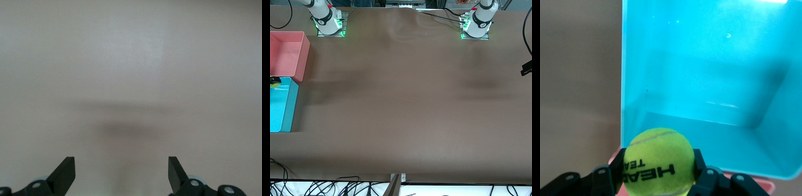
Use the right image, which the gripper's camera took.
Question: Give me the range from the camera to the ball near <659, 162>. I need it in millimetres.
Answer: The ball near <659, 162> sits 119 millimetres from the camera.

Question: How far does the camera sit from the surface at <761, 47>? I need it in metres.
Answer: The surface at <761, 47> appears at a camera distance of 0.237 metres.

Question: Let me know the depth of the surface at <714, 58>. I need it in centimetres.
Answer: From where the picture was taken, the surface at <714, 58> is about 24.8 centimetres away.

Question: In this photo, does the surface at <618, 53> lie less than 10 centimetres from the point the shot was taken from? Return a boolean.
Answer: False

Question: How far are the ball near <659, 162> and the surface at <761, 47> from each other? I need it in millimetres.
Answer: The segment joining the ball near <659, 162> and the surface at <761, 47> has a length of 226 millimetres.

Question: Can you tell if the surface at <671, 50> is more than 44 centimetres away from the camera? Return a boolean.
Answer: False

